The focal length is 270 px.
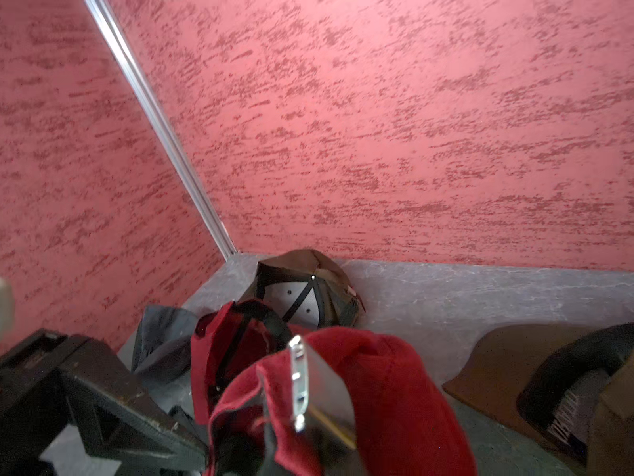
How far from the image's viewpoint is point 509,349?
0.37m

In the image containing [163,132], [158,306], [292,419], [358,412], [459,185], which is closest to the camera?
[292,419]

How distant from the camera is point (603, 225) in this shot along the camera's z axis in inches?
15.91

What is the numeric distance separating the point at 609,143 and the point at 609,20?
13.7 centimetres

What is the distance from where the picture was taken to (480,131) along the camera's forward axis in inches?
16.17

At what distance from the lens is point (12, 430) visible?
11.3 centimetres

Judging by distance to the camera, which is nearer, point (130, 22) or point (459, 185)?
point (459, 185)

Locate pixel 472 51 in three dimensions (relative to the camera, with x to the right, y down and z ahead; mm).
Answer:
(214, -238, 363)

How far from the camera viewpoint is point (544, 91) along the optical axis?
353mm

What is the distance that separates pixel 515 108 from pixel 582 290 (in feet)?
0.94

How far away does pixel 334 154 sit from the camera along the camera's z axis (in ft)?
1.81

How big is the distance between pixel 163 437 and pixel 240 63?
592 millimetres

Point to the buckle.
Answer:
(298, 382)

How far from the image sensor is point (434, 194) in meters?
0.50

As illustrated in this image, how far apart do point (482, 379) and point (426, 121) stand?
36.3 centimetres

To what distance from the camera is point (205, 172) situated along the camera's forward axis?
2.614 feet

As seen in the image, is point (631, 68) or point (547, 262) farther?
point (547, 262)

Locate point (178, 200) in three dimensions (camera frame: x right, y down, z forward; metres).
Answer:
(-0.421, -0.107, 0.809)
